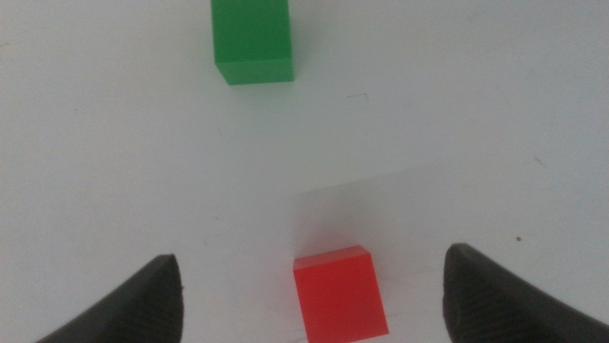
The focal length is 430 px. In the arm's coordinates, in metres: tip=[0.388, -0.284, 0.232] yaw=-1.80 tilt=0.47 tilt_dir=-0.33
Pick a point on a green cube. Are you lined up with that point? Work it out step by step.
Green cube: pixel (249, 40)
Going straight down, the gripper lands at: (300, 241)
Gap right in the picture: about -0.027 m
Gap up in the picture: about 0.122 m
Picture right, in the arm's axes = (cos(yaw), sin(yaw)) = (cos(-1.80), sin(-1.80)) = (-0.227, -0.974)
Picture up, in the arm's axes = (-sin(yaw), cos(yaw)) = (0.974, -0.227)
Move = gap right * picture right + gap up * picture up = -0.027 * (-0.227, -0.974) + 0.122 * (0.974, -0.227) = (0.125, -0.001) m
Target = tip + move = (0.388, -0.284) + (0.125, -0.001) = (0.513, -0.285) m
Length of the move = sqrt(0.125^2 + (-0.001)^2) = 0.125 m
Lined up (within 0.02 m)? 0.125 >= 0.02, so no
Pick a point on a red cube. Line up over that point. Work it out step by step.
Red cube: pixel (340, 292)
Going straight down, the gripper lands at: (300, 241)
Gap right in the picture: about 0.020 m
Gap up in the picture: about -0.026 m
Picture right, in the arm's axes = (cos(yaw), sin(yaw)) = (cos(-1.80), sin(-1.80)) = (-0.227, -0.974)
Picture up, in the arm's axes = (-sin(yaw), cos(yaw)) = (0.974, -0.227)
Move = gap right * picture right + gap up * picture up = 0.020 * (-0.227, -0.974) + (-0.026) * (0.974, -0.227) = (-0.030, -0.014) m
Target = tip + move = (0.388, -0.284) + (-0.030, -0.014) = (0.358, -0.298) m
Length of the move = sqrt((-0.030)^2 + (-0.014)^2) = 0.033 m
Lined up before the move (within 0.02 m)? 0.033 >= 0.02, so no
